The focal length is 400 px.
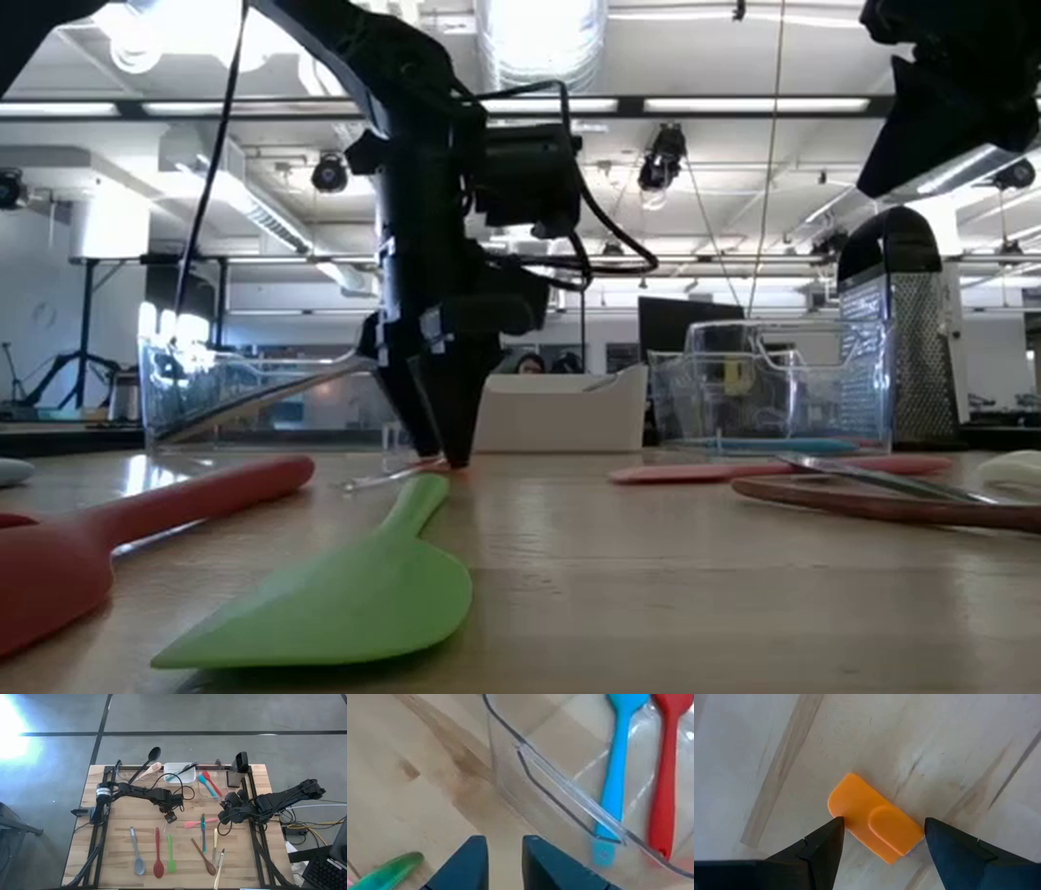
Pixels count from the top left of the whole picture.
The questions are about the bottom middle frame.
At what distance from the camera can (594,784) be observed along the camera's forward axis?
1.084 ft

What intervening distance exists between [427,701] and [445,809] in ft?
0.343

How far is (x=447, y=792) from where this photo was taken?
0.311 meters

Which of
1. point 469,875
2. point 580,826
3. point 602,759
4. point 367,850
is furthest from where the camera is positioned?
point 602,759

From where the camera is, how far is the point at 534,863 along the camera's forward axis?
0.094m

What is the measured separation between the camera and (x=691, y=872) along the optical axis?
12.18 inches

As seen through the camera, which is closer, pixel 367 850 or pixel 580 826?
pixel 367 850

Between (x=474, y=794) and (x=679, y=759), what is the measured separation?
0.175 meters

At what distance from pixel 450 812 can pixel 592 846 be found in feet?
0.361

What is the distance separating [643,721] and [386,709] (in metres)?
0.224

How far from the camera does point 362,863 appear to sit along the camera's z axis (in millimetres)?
279

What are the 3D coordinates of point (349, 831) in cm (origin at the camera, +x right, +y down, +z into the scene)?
(-12.8, 3.0, 28.8)

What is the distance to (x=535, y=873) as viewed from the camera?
94 millimetres

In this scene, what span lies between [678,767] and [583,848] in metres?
0.112

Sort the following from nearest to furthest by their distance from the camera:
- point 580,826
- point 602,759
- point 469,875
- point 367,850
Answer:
point 469,875 < point 367,850 < point 580,826 < point 602,759

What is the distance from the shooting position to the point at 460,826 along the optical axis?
301 mm

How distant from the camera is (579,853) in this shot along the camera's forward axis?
0.303m

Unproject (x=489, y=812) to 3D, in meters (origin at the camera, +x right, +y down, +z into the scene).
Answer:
(-0.025, 0.015, 0.309)

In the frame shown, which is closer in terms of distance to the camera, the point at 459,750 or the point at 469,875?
the point at 469,875

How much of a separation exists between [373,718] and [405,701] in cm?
3.1

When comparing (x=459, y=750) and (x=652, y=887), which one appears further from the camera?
(x=459, y=750)

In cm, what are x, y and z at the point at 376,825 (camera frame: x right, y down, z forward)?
(-10.9, 2.5, 29.2)

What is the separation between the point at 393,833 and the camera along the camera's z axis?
0.958 feet
